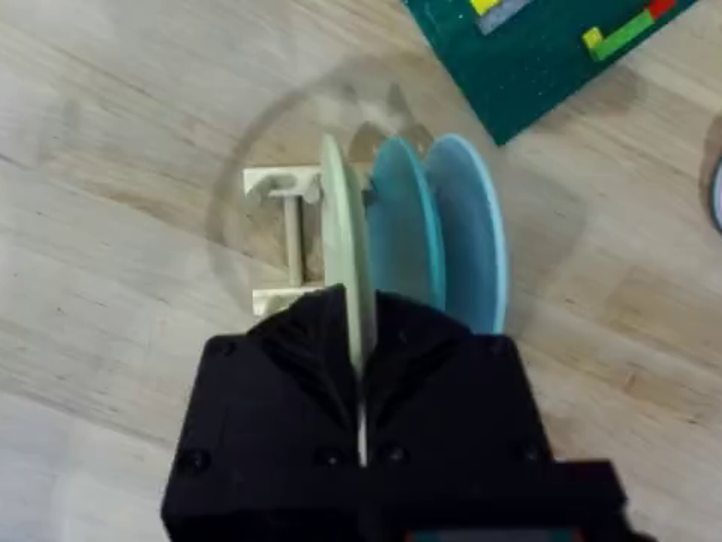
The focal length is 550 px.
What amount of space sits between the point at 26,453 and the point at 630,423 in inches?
15.12

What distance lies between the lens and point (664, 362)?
1.144ft

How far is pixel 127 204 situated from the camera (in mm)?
307

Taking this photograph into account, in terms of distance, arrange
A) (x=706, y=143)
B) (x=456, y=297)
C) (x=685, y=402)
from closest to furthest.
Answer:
(x=456, y=297), (x=706, y=143), (x=685, y=402)

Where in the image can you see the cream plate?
(340, 225)

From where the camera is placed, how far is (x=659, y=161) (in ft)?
1.038

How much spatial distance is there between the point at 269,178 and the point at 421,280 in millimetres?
115

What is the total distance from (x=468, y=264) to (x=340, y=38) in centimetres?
14.8

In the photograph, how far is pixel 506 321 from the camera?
13.26 inches

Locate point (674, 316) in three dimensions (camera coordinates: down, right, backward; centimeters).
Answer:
(2.8, 19.3, -34.1)

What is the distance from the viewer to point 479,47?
0.291 m

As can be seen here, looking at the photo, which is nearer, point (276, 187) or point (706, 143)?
point (276, 187)

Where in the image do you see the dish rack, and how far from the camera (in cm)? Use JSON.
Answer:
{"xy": [294, 241], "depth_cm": 30.6}

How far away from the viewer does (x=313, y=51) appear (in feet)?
0.956

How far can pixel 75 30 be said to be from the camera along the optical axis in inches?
11.12

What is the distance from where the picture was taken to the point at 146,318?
324mm

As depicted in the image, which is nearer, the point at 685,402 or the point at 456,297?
the point at 456,297

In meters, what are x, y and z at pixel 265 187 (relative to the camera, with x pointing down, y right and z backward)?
(-0.045, -0.051, -0.292)

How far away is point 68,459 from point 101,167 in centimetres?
18.6
